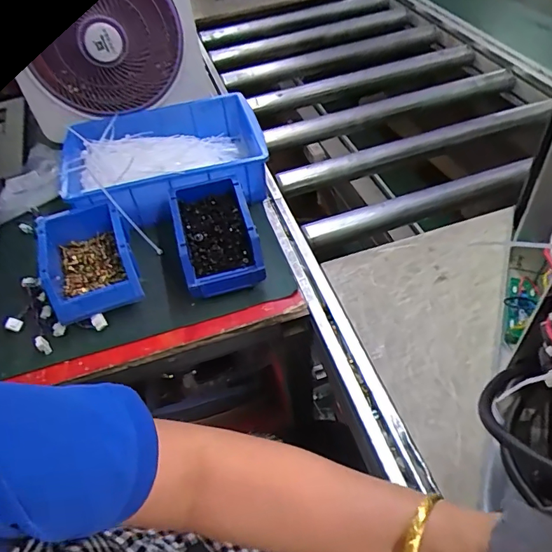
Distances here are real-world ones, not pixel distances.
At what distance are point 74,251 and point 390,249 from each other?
0.449 metres

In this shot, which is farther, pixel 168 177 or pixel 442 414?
pixel 168 177

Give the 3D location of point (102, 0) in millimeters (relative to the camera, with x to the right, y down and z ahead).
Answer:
(-285, -453, 741)

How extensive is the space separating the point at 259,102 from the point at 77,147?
0.442 meters

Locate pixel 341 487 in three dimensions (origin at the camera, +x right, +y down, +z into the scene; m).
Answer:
(0.047, 0.151, 0.321)

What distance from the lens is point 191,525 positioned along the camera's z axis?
0.344 m

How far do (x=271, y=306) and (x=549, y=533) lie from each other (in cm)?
37.4

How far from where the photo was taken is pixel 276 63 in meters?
1.132

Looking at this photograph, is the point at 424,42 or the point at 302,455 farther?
the point at 424,42

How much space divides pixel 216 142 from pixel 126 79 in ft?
0.726

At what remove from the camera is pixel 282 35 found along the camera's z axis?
4.079 feet

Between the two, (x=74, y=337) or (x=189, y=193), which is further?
(x=189, y=193)

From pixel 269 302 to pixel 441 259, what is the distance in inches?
9.95

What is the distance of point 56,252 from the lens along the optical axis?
0.623 m

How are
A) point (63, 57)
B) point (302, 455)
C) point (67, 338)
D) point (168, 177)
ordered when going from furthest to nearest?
point (63, 57) > point (168, 177) > point (67, 338) > point (302, 455)

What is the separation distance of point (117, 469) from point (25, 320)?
37.9cm

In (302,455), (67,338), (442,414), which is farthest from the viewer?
(67,338)

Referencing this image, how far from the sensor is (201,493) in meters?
0.337

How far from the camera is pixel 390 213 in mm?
737

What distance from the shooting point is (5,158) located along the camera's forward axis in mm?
875

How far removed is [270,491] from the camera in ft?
1.074

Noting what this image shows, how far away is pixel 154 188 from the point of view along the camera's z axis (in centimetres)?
62.9

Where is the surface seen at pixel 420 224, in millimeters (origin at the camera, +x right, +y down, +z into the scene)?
(242, -87, 755)
